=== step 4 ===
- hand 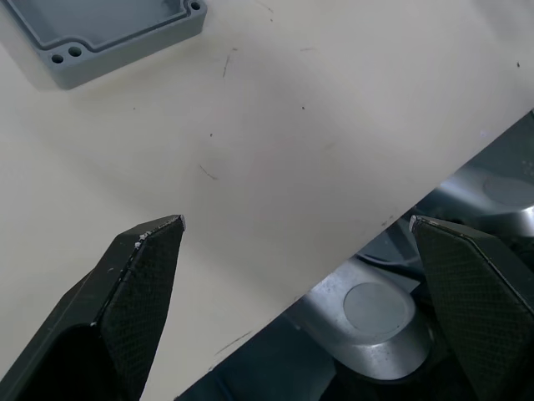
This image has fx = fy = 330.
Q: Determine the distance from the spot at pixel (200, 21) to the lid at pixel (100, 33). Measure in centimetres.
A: Roughly 5.2 cm in a straight line.
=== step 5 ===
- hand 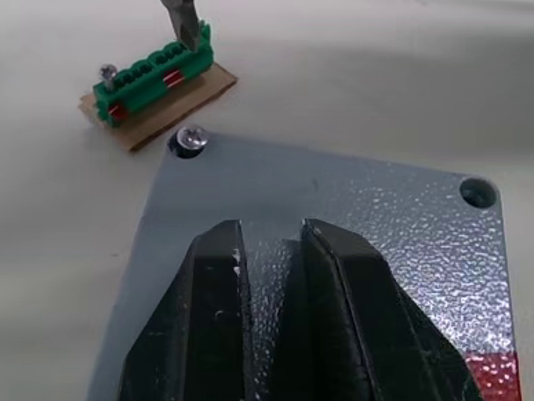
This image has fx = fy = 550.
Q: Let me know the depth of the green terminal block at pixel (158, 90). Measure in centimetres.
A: It's roughly 18.1 cm from the lens.
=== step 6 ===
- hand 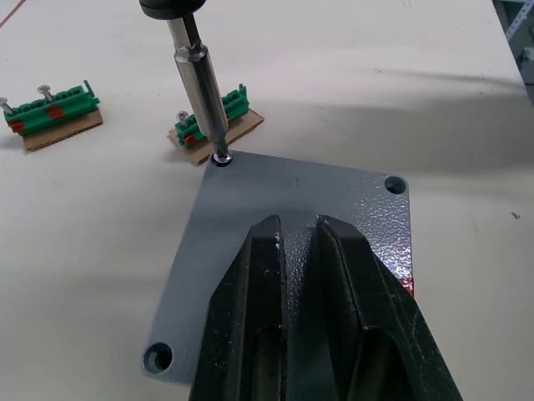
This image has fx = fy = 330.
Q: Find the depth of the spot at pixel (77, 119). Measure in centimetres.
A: Roughly 19.4 cm.
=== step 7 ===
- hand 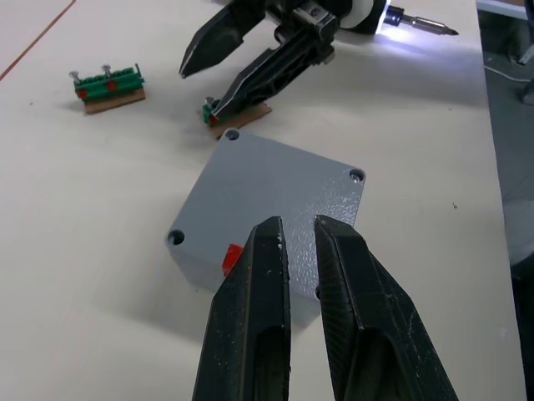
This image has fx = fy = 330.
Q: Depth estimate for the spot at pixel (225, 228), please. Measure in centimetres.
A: 14.6 cm or so.
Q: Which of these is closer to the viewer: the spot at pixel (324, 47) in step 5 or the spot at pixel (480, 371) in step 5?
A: I'd say the spot at pixel (480, 371) in step 5.
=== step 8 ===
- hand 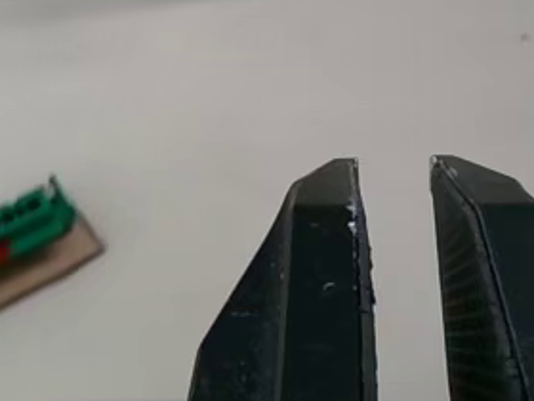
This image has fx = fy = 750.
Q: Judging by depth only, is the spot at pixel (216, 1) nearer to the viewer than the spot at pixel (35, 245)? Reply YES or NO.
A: NO.
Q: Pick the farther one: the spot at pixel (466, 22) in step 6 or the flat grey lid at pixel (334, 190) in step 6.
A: The spot at pixel (466, 22) in step 6.
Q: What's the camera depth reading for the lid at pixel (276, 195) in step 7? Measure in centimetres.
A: Approximately 15.7 cm.
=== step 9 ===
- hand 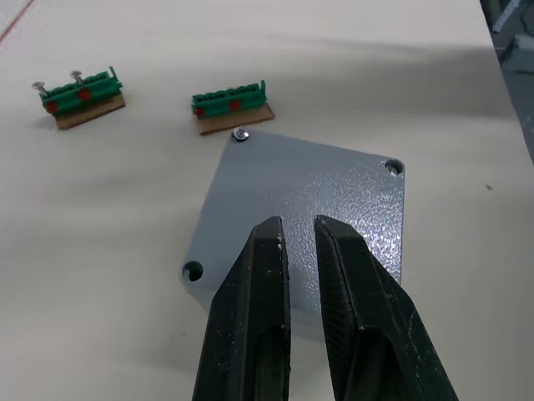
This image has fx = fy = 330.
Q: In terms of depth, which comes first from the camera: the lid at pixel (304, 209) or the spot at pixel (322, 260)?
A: The spot at pixel (322, 260), by the look of it.
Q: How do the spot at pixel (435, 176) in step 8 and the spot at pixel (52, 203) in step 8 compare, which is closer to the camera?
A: The spot at pixel (435, 176) in step 8 is in front.
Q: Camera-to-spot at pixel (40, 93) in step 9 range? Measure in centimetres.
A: It's 19.7 cm away.
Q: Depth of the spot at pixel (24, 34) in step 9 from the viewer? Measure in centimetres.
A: Its depth is about 25.2 cm.
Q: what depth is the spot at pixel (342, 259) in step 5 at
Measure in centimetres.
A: It's about 8.0 cm away.
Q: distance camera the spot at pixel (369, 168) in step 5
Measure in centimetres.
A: The depth is 11.6 cm.
